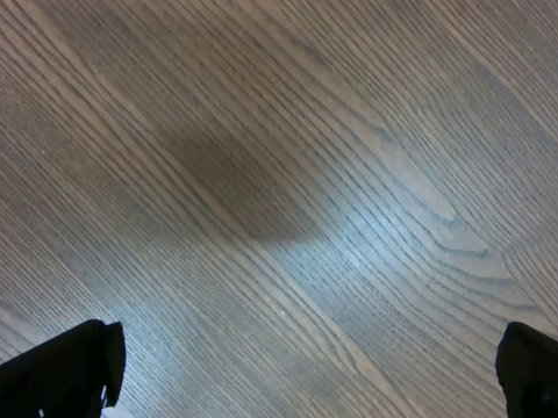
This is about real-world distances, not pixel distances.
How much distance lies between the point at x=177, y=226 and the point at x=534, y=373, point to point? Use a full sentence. The segment joining the point at x=177, y=226 and the point at x=534, y=373 has a length of 23.7 cm.
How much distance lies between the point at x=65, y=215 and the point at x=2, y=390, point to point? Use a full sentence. The segment joining the point at x=65, y=215 and the point at x=2, y=390 has a length of 22.9 cm.
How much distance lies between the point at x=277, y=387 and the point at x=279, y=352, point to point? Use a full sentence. The segment joining the point at x=277, y=387 and the point at x=279, y=352 has a length of 2.8 cm.
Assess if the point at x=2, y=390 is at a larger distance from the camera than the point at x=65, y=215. No
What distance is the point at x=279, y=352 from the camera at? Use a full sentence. The depth of the point at x=279, y=352 is 28.4 cm.
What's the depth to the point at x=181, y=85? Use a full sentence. The point at x=181, y=85 has a depth from the camera of 26.3 cm.
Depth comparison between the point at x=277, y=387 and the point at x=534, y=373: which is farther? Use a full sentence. In terms of distance to the camera, between the point at x=277, y=387 and the point at x=534, y=373 the larger belongs to the point at x=277, y=387.
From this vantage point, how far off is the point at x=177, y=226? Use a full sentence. In camera coordinates, the point at x=177, y=226 has a depth of 27.3 cm.
